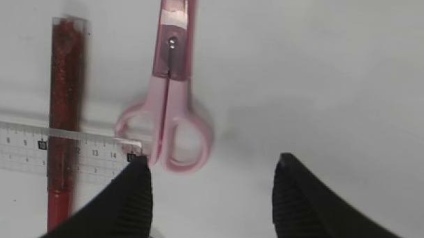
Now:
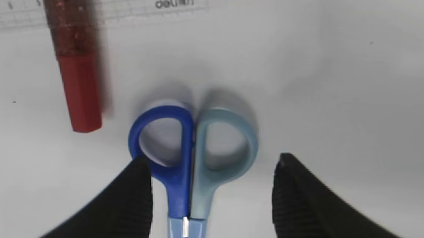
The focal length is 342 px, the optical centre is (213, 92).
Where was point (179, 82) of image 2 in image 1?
hidden
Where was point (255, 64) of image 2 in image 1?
[171, 216]
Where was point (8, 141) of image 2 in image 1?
[3, 222]
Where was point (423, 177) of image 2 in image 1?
out of view
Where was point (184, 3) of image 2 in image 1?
hidden
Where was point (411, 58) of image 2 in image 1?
[265, 236]
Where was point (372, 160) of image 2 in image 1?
out of view
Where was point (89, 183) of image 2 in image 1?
out of view
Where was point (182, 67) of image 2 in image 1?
hidden
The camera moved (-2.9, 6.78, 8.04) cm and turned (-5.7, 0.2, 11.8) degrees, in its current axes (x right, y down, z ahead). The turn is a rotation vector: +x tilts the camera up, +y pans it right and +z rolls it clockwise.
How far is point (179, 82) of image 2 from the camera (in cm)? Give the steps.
Match in image 1: hidden, so can't triangulate
Estimated depth ≈ 13.7 cm
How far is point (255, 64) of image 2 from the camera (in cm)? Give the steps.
Match in image 1: (171, 216)
Lens distortion: small
Without the rotation = (171, 216) rotated by (5.7, -0.2, -11.8) degrees = (193, 185)
Disparity in y = 185 − 64 = 121 px
Pixels from centre = 185 − 92 = 93 px
Depth = (focal length × move down − pixels from centre × move ahead) ÷ disparity = (342 × 6.78 − 93 × 8.04) ÷ 121 = (2318.76 − 747.72) ÷ 121 = 1571.04 ÷ 121 = 13.0 cm
